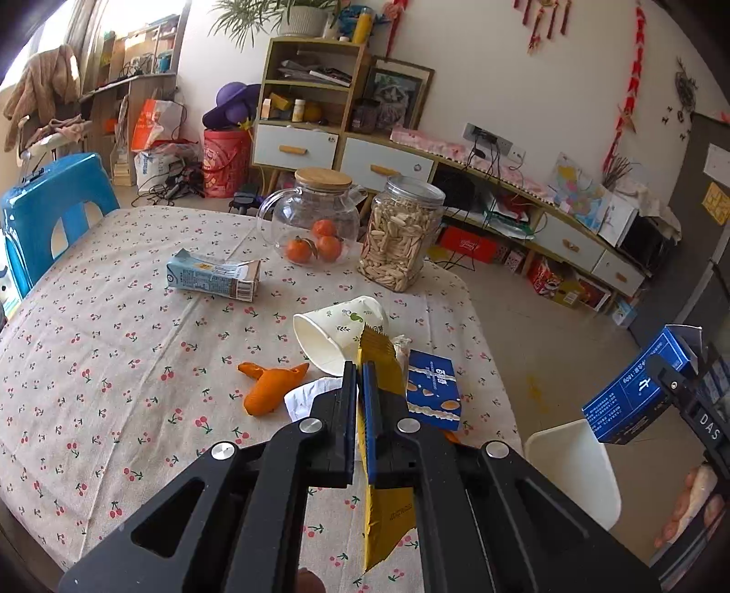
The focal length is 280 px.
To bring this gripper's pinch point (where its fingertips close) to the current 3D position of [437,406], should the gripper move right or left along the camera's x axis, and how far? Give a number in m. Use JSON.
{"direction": "right", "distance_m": 0.070}

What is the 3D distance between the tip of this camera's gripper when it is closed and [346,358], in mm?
122

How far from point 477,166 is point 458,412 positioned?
1.10 metres

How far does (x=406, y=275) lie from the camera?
1.316 feet

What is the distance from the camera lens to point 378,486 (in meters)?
0.07

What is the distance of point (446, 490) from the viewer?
0.05 meters

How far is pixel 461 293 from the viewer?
463 millimetres

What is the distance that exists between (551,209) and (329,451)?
1372 mm

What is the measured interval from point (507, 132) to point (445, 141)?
0.34 meters

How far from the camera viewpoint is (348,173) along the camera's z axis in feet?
3.56

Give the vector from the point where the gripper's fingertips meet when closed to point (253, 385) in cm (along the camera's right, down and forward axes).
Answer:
(-10.4, 4.7, 12.4)

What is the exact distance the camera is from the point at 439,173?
1.08m

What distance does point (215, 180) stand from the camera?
3.808 feet

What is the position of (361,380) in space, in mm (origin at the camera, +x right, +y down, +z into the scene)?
(1, 32, 111)

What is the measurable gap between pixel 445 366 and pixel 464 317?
0.472 ft

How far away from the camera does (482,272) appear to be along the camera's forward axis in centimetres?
120.4

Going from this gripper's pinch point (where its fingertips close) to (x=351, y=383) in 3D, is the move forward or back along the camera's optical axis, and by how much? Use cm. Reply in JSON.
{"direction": "back", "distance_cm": 2.6}

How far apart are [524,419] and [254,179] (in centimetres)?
150.3

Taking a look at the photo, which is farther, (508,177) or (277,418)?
(508,177)

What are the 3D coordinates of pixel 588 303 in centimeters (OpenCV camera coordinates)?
(137.4, 0.6, 127.6)

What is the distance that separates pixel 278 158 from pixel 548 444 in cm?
130.2

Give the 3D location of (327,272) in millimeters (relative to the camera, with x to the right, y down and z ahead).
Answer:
(-48, -44, 412)

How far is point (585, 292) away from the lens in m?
1.25

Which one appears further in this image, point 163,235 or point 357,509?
point 163,235

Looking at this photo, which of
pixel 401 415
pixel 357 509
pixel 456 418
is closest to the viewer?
pixel 401 415

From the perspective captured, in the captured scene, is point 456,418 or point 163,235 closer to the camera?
point 456,418

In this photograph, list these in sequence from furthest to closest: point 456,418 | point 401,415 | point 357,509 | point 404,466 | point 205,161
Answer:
point 205,161 → point 456,418 → point 357,509 → point 401,415 → point 404,466
